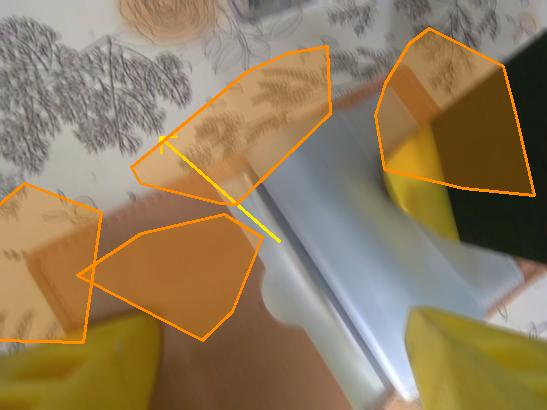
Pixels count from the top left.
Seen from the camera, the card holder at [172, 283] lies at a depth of 10.7 cm.
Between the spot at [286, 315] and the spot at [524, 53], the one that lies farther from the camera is the spot at [286, 315].
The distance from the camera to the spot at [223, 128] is 12.9 cm.
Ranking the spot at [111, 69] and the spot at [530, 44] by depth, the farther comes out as the spot at [111, 69].
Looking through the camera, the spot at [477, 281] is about 12.6 cm away.
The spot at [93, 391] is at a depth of 6.3 cm.
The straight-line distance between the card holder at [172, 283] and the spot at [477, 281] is 11.2 cm.
